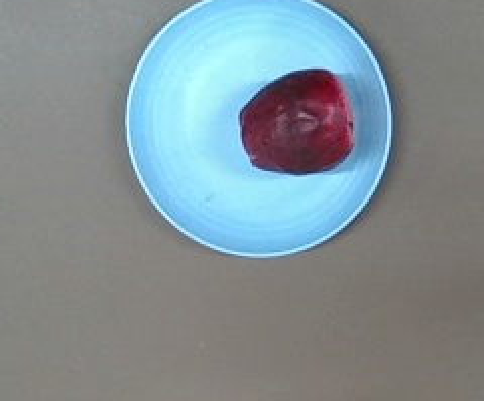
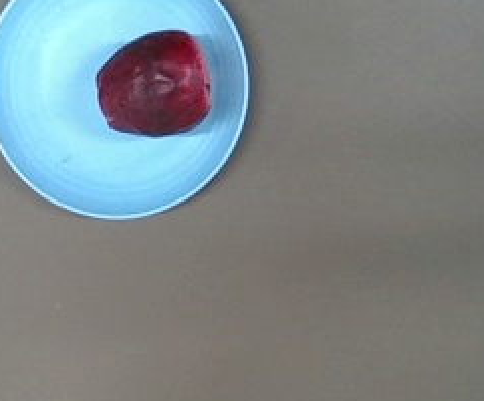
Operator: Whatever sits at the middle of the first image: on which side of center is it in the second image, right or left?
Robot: left
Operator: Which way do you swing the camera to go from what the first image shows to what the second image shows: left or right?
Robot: right
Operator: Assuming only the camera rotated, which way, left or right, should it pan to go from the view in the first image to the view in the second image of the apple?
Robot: right
